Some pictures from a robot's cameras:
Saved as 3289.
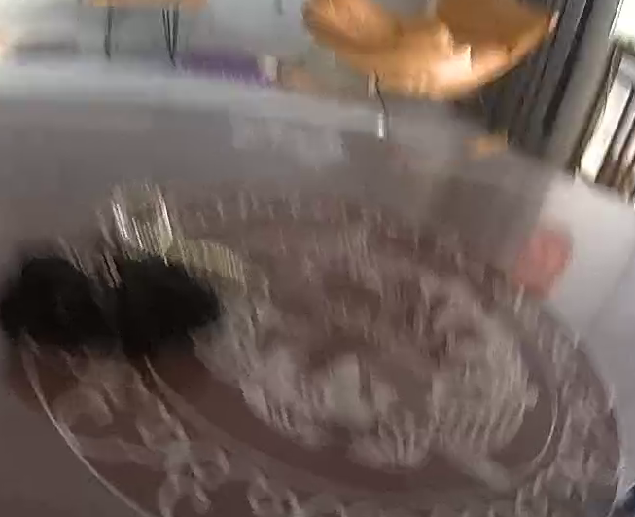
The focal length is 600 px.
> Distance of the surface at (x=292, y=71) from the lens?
2.46 metres
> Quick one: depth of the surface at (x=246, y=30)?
2.76 metres
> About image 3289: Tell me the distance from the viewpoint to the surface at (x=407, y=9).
3.00 metres
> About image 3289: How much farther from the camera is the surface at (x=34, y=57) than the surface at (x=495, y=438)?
2.10 metres
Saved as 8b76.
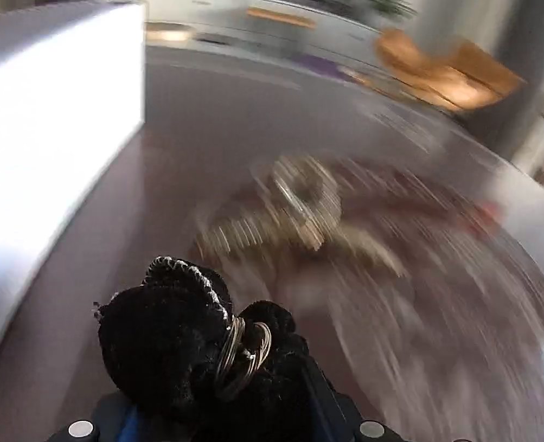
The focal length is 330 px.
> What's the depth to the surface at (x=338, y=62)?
2.52 metres
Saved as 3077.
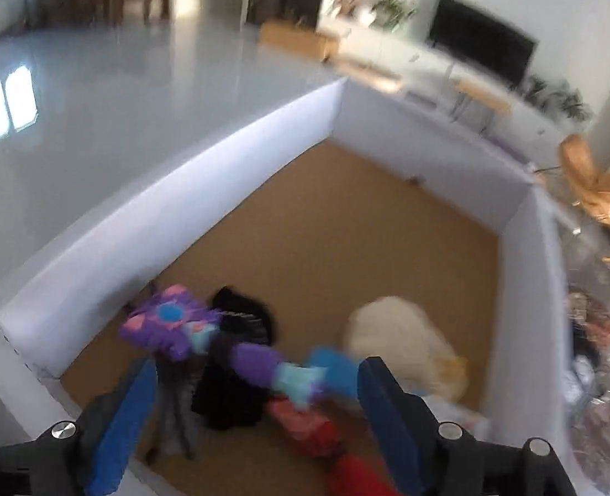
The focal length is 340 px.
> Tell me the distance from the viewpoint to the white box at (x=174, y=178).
0.23 metres
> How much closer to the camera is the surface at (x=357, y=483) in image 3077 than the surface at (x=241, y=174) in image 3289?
0.28 metres
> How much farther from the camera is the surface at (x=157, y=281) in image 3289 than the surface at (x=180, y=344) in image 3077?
0.07 metres
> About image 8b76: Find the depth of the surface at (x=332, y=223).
0.17 metres
